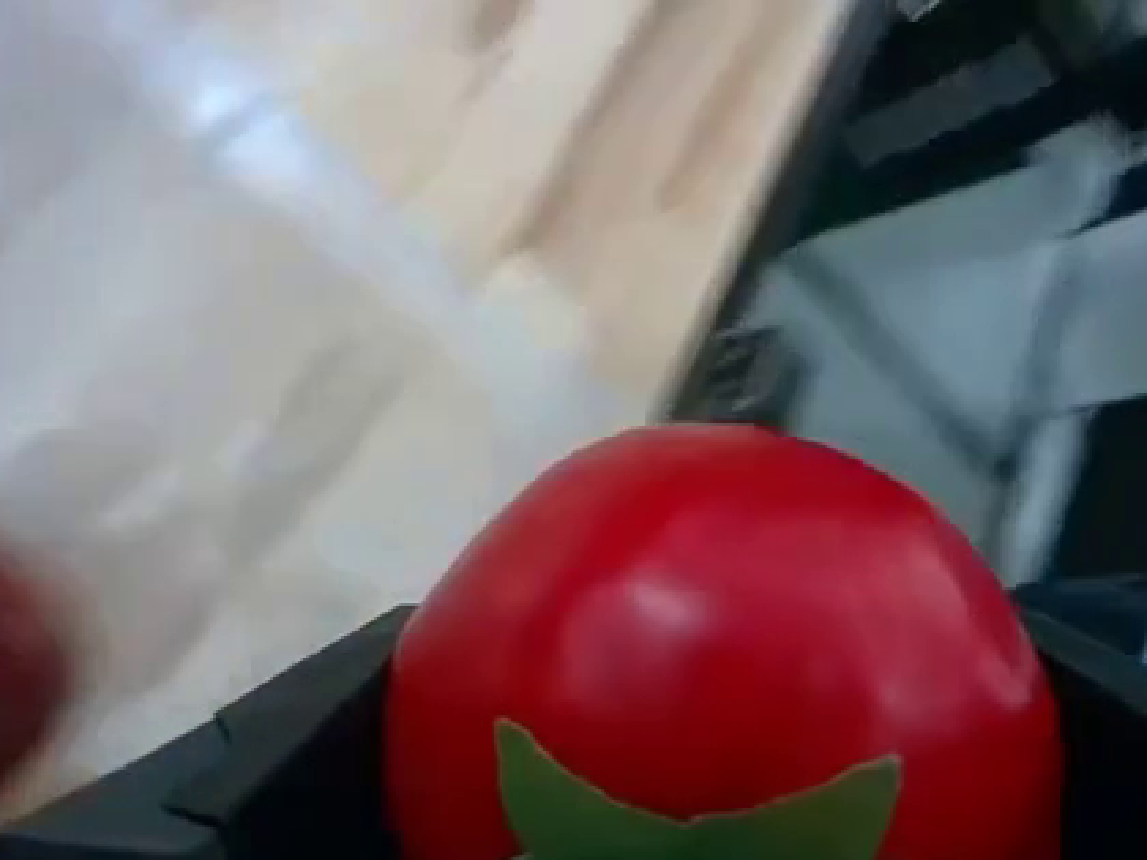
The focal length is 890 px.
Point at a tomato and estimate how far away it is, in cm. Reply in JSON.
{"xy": [722, 612], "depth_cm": 7.1}
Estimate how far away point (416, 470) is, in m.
0.314
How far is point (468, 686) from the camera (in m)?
0.076
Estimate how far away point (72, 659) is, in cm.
24.5
